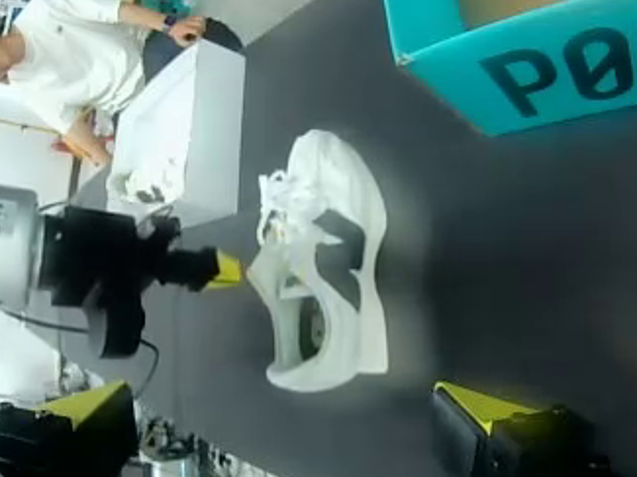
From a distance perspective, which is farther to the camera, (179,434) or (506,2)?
(179,434)

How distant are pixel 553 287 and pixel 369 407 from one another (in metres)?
0.23

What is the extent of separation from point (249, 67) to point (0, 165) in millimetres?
4816

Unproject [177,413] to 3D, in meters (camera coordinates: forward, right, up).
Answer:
(0.720, -0.269, -0.339)

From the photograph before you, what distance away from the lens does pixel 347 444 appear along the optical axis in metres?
0.44

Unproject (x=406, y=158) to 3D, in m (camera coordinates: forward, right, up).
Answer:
(0.434, 0.095, 0.086)

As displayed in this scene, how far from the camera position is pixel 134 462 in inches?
67.08

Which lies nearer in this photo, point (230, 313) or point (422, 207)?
point (422, 207)

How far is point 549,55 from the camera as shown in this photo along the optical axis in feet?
0.74

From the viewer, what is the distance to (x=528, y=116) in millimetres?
315

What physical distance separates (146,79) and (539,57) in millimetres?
1463

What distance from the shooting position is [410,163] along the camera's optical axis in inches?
16.95

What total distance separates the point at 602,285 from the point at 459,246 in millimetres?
145

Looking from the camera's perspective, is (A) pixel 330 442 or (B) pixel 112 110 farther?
(B) pixel 112 110

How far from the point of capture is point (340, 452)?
0.45m

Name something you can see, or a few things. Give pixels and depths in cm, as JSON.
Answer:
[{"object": "shoe", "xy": [332, 265], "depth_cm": 40.1}, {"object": "teal shoebox", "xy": [618, 59], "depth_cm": 21.0}]

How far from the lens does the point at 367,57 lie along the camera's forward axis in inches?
19.15

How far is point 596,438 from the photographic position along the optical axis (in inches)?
10.23
